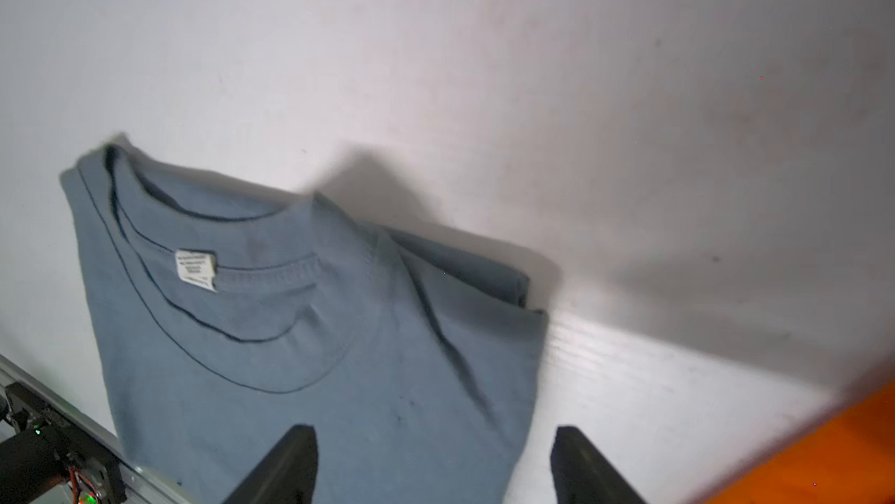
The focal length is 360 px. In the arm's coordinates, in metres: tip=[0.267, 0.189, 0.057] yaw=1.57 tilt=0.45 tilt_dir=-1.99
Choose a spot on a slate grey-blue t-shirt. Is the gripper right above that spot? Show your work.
Slate grey-blue t-shirt: pixel (340, 326)
Where the gripper would land: (468, 370)
Offset right in the image ~ -0.055 m
Offset up in the image ~ 0.002 m
Image right, in the arm's axes = (cos(yaw), sin(yaw)) = (cos(1.57), sin(1.57)) = (0.001, 1.000)
Image up, in the arm's axes = (-sin(yaw), cos(yaw)) = (-1.000, 0.001)
Move = offset right * image right + offset up * image up = -0.055 * (0.001, 1.000) + 0.002 * (-1.000, 0.001) = (-0.002, -0.055) m
Goal = tip + move = (0.267, 0.189) + (-0.002, -0.055) = (0.265, 0.134) m
Distance to move = sqrt((-0.002)**2 + (-0.055)**2) = 0.055 m
Lined up (within 0.02 m)? 0.055 >= 0.02, so no
